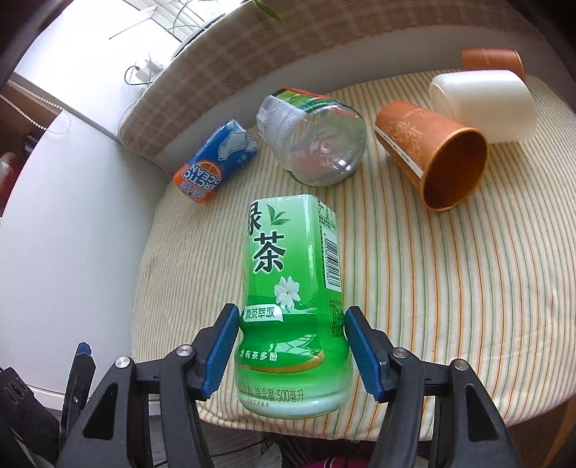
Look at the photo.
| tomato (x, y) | Not found |
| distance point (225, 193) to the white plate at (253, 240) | Not in this picture |
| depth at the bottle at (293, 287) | 10.0 cm |
